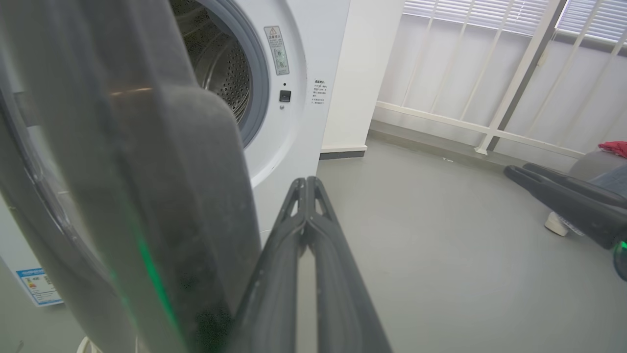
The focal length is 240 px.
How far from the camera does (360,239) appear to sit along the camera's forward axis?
834 mm

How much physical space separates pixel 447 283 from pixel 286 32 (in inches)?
32.03

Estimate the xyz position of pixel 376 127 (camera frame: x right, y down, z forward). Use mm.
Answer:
(494, -324, 1834)

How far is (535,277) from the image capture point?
794mm

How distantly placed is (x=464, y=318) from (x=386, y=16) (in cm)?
120.4

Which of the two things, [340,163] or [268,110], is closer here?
[268,110]

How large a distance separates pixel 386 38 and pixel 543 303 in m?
1.198

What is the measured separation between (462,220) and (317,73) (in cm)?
94.8

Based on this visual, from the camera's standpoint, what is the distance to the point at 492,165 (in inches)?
60.53

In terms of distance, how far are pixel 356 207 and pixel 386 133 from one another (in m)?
0.959

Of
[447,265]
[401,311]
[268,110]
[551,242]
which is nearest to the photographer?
[268,110]

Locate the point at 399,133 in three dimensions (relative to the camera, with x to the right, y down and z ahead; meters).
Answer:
(0.661, -0.270, 1.795)

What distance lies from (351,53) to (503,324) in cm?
113.5

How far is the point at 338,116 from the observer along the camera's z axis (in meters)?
1.260

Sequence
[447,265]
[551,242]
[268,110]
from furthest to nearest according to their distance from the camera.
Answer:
[551,242]
[447,265]
[268,110]

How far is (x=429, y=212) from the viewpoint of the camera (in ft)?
3.426

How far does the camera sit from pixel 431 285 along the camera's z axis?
0.713 meters

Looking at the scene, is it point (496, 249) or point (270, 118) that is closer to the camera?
point (270, 118)

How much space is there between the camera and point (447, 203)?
1.125 metres

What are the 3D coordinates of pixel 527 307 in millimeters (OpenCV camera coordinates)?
(652, 417, 683)

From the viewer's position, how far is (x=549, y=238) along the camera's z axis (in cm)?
100.5

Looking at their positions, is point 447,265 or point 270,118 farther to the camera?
point 447,265

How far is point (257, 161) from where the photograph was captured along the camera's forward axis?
52.3 cm
